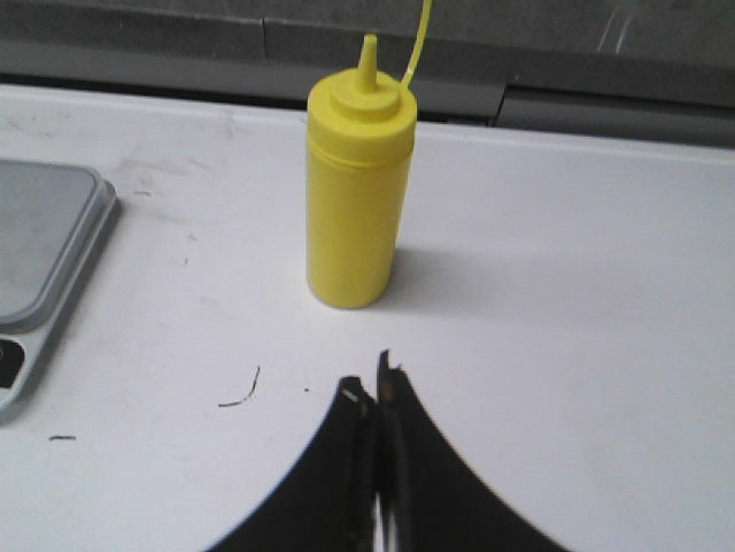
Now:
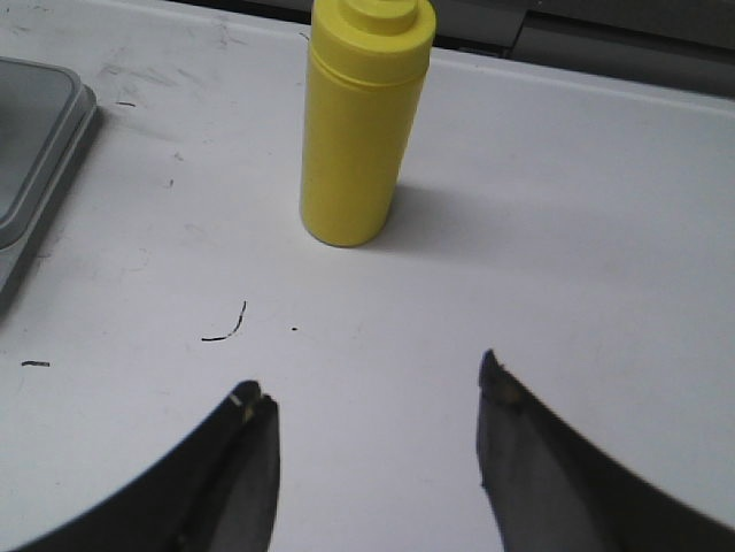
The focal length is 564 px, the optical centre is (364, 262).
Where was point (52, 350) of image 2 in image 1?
[77, 424]
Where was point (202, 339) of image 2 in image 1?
[219, 405]
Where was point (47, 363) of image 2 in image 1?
[73, 437]
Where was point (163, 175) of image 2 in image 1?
[178, 255]
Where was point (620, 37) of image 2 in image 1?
[594, 102]
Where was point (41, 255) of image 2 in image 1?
[67, 337]
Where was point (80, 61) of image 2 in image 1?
[101, 158]
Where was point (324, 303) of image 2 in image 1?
[333, 365]
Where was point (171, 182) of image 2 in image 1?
[186, 260]
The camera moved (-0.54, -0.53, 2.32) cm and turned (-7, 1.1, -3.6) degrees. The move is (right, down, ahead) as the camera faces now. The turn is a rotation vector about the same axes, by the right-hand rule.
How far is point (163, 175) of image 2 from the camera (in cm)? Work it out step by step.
In image 1: (178, 255)
Lens distortion: small
Without the rotation = (178, 255) rotated by (7, -1.1, 3.6) degrees = (167, 173)
Parallax in x = 167 - 163 = 4 px, too small to triangulate
Depth ~ 40.5 cm
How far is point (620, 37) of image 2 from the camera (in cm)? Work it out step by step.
In image 1: (594, 102)
Lens distortion: small
Without the rotation = (594, 102) rotated by (7, -1.1, 3.6) degrees = (603, 41)
Parallax in x = 603 - 620 = -17 px
Pixels from centre = 603 - 364 = 239 px
Depth = (focal length * move right - pixels from centre * move ahead) / parallax = (564 * (-0.54) - 239 * 2.32) / (-17) = (-304.56 - 554.48) / (-17) = -859.04 / (-17) = 50.5 cm
